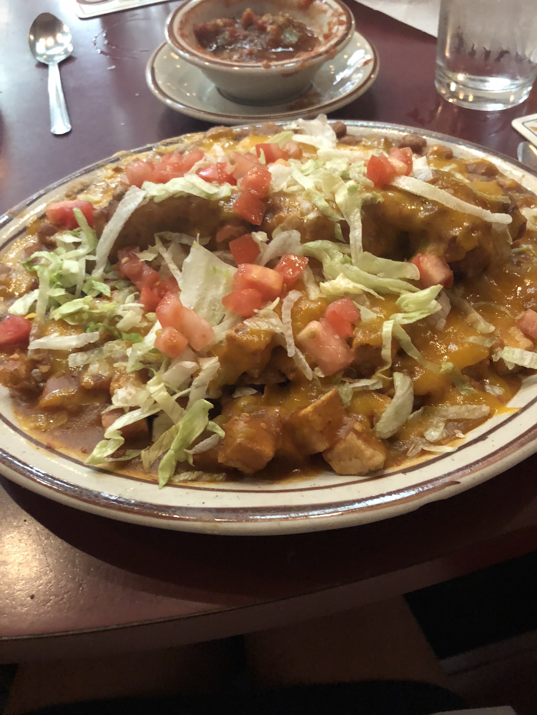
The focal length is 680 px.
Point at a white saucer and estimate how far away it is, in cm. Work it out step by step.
Position in the image: (227, 111)
Edge pixels: (154, 92), (373, 81)
Span in pixels = √((373 − 154)² + (92 − 81)²) = 219 px
True span ≈ 15.3 cm
Depth = focal length × true span ÷ span in pixels = 680 × 15.3 ÷ 219 = 47.5 cm
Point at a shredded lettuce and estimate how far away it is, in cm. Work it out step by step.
Position in the image: (447, 199)
Edge pixels: (393, 179), (510, 222)
Span in pixels = √((510 − 393)² + (222 − 179)²) = 125 px
True span ≈ 5.4 cm
Depth = focal length × true span ÷ span in pixels = 680 × 5.4 ÷ 125 = 29.4 cm
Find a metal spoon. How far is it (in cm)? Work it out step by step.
Position in the image: (52, 53)
Edge pixels: (45, 12), (61, 133)
Span in pixels = √((61 − 45)² + (133 − 12)²) = 122 px
True span ≈ 10.6 cm
Depth = focal length × true span ÷ span in pixels = 680 × 10.6 ÷ 122 = 59.1 cm
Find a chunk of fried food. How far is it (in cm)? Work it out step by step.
Position in the image: (249, 442)
Edge pixels: (228, 466), (272, 415)
Span in pixels = √((272 − 228)² + (466 − 415)²) = 67 px
True span ≈ 2.5 cm
Depth = focal length × true span ÷ span in pixels = 680 × 2.5 ÷ 67 = 25.4 cm
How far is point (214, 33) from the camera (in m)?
0.488
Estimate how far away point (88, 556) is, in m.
0.265
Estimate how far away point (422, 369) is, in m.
0.276
